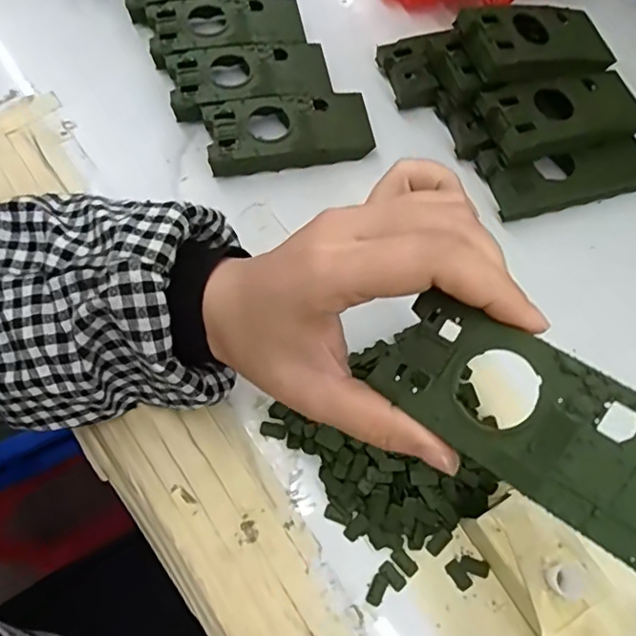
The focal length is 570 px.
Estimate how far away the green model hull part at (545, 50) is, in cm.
35.3
